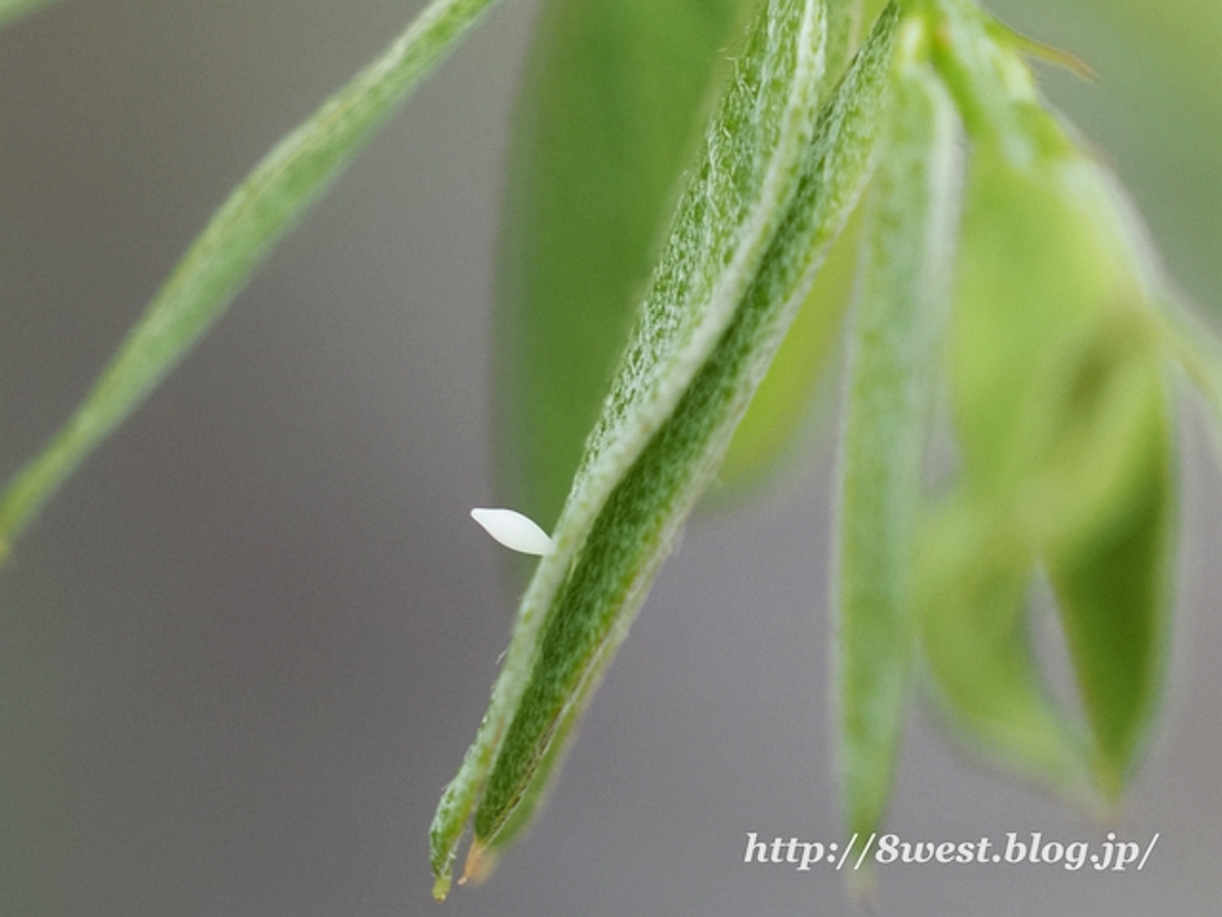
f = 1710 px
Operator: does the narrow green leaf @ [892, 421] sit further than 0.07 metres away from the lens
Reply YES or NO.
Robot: NO
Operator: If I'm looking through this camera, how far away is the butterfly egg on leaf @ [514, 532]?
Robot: 2.6 centimetres
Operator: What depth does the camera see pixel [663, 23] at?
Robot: 3.3 centimetres
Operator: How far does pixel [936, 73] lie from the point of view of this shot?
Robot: 2.8 centimetres
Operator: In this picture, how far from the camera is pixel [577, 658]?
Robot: 2.2 centimetres
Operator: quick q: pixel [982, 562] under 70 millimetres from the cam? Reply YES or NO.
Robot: YES
